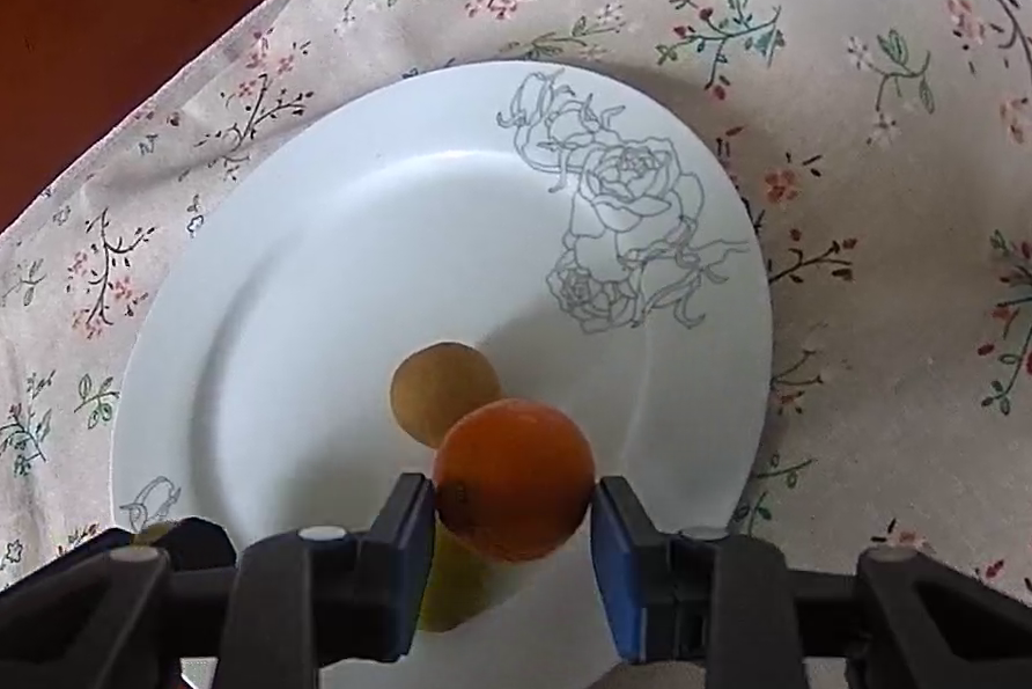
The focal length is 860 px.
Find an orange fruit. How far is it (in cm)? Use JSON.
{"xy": [515, 474], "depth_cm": 13.8}
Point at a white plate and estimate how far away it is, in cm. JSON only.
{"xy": [540, 218], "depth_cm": 24.5}
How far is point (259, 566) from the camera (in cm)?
8.7
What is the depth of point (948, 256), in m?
0.19
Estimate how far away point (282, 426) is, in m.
0.25
